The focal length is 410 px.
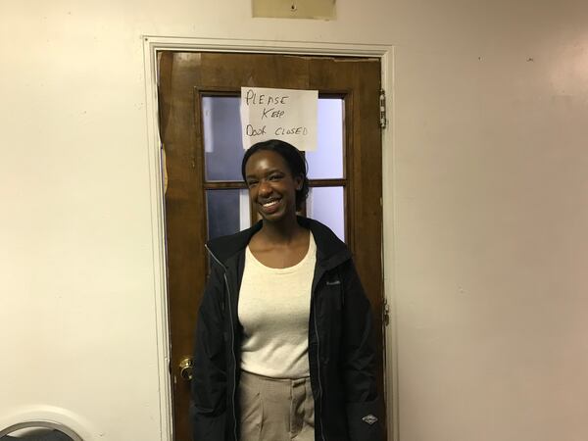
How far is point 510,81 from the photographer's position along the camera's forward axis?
1379mm

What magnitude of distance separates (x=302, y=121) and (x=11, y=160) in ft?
2.77

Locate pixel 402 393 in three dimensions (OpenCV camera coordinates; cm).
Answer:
(36, 57, 136)

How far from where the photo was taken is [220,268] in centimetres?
104

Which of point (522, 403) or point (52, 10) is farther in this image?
point (522, 403)

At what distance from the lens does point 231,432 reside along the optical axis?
3.29 ft

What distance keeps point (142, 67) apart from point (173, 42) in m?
0.12

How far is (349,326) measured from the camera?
3.41ft

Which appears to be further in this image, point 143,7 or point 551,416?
point 551,416

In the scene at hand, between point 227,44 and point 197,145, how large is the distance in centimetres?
31

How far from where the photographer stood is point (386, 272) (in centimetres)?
134

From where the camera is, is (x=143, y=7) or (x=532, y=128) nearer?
(x=143, y=7)

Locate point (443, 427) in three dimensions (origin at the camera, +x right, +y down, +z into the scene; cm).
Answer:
(51, 70, 140)

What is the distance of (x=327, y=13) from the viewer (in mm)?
1270

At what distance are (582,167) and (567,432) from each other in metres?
0.95

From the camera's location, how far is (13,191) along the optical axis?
117cm

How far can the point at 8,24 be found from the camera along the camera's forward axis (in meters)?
1.15

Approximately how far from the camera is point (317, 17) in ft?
4.15

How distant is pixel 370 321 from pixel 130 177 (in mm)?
794

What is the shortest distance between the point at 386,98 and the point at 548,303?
35.8 inches

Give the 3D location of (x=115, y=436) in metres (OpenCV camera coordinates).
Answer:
(-0.54, 0.65, 1.23)
